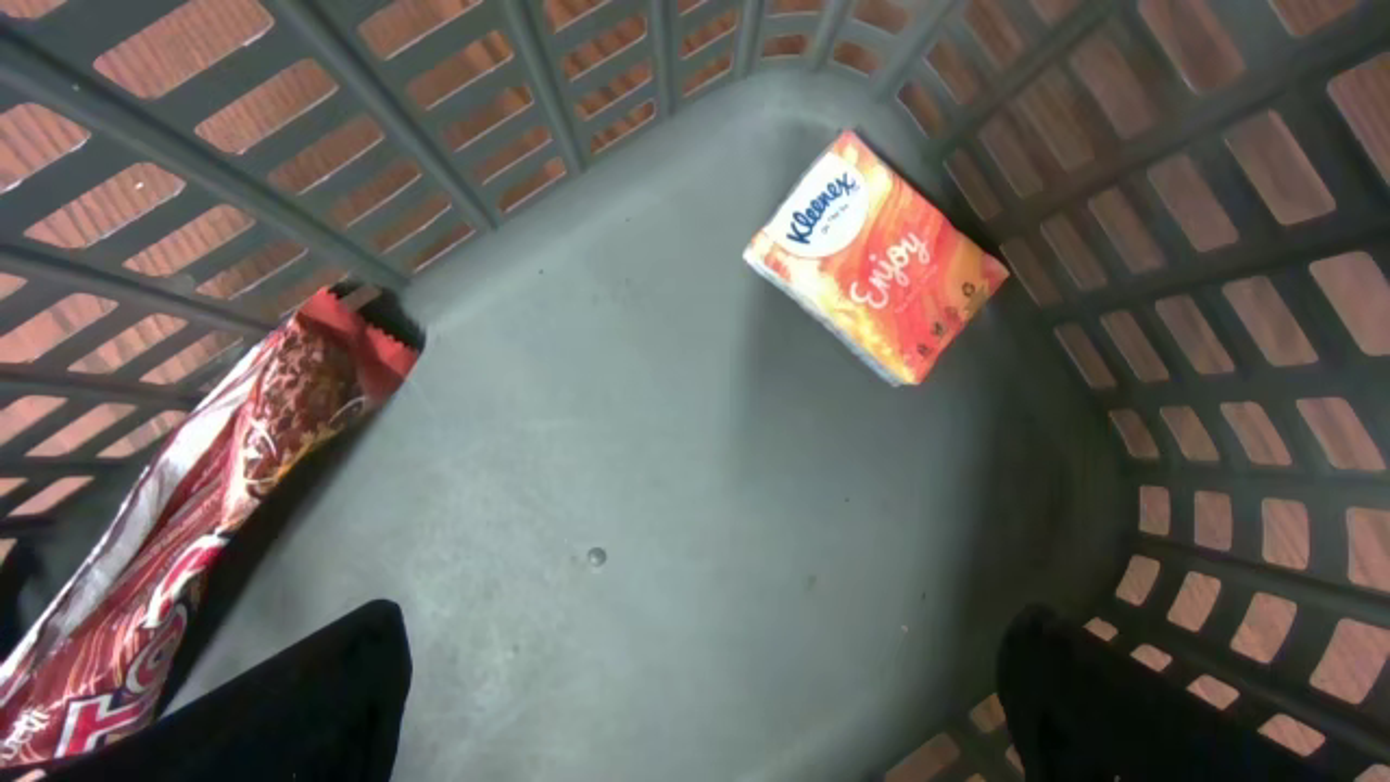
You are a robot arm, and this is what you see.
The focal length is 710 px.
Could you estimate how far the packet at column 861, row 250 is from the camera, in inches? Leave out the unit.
9.0

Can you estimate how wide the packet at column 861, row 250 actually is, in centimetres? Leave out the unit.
7.1

